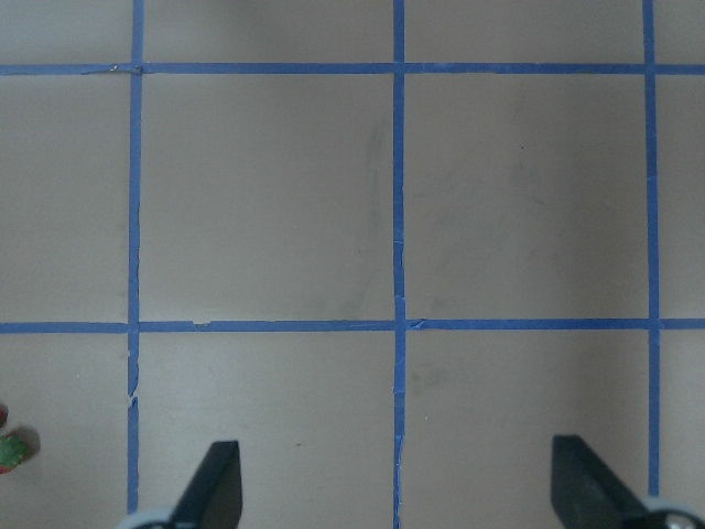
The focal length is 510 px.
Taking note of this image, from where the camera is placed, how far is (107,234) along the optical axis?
467 millimetres

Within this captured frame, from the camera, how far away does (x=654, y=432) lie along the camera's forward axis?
0.474m

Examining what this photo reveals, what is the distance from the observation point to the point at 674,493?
18.68 inches

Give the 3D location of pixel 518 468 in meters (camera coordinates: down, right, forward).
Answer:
(0.187, 0.152, 0.472)

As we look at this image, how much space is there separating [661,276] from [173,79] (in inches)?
19.12

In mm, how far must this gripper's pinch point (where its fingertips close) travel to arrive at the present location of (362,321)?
310

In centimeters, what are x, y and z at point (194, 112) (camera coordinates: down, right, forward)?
(-14.1, -14.6, 46.9)

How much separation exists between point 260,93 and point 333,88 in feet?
0.219

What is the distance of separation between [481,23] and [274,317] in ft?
1.090

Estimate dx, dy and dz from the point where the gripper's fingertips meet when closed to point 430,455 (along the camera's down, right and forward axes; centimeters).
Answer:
(11.6, 5.8, 31.1)

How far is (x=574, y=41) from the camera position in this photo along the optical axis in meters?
0.474

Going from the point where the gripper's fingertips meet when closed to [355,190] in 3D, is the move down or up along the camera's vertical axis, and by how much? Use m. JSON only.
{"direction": "up", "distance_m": 0.128}

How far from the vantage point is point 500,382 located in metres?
0.472

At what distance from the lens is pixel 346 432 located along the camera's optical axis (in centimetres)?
47.0

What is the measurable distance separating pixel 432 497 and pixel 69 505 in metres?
0.331

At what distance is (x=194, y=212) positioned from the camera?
46.8 centimetres

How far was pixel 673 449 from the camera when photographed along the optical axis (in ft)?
1.557

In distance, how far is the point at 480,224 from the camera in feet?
1.550

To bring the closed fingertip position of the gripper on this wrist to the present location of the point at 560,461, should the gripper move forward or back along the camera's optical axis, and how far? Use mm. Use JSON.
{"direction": "back", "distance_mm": 21}

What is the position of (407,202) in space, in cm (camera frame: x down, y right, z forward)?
(-5.9, 4.9, 47.2)

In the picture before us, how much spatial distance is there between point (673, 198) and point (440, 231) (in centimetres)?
22.0

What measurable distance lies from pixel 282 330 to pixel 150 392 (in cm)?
13.3
